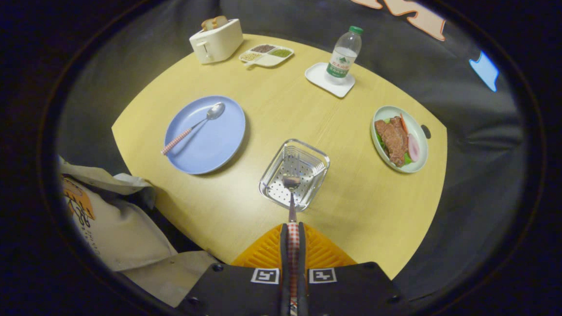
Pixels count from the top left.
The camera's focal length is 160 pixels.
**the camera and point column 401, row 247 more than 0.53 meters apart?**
no

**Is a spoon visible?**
yes

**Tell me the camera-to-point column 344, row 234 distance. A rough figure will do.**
0.28 meters

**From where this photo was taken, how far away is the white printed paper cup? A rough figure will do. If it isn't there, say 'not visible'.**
not visible

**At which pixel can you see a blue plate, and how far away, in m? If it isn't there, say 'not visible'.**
column 219, row 148, 0.33 meters

